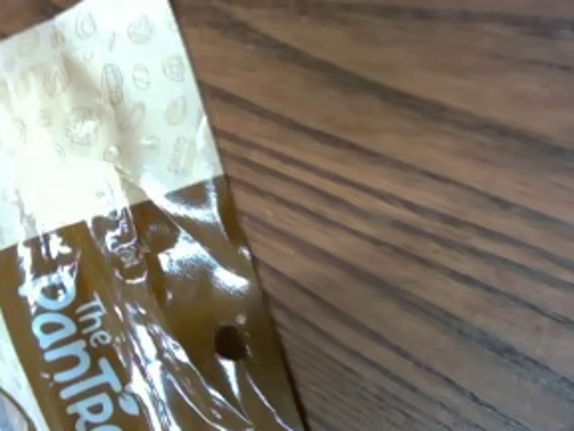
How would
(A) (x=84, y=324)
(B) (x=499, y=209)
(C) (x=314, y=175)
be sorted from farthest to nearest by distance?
1. (A) (x=84, y=324)
2. (C) (x=314, y=175)
3. (B) (x=499, y=209)

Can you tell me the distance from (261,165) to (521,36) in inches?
2.03

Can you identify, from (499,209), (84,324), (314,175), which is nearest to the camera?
(499,209)

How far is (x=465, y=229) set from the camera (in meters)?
0.098

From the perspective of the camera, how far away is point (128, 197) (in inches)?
5.26

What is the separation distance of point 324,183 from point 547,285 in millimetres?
39

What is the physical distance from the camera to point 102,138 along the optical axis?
0.136 metres

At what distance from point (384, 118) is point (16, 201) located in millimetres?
90

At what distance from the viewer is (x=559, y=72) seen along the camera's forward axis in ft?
0.278

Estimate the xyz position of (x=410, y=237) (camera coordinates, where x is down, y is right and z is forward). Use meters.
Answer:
(0.004, 0.019, 0.104)

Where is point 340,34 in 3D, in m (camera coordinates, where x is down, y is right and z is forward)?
(-0.028, 0.008, 0.105)

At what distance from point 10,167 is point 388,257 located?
93 millimetres

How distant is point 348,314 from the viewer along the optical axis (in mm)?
117

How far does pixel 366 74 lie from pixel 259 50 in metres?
0.023

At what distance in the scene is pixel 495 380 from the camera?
0.100 meters

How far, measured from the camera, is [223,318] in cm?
13.0

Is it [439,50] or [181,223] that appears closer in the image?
[439,50]

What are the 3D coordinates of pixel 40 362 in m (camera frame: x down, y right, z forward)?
(0.034, -0.057, 0.143)

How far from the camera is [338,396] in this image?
0.123 meters

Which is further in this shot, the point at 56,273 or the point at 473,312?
the point at 56,273

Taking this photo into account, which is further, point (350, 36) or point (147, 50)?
point (147, 50)

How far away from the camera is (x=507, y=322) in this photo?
0.097 m

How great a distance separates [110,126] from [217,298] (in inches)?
1.70
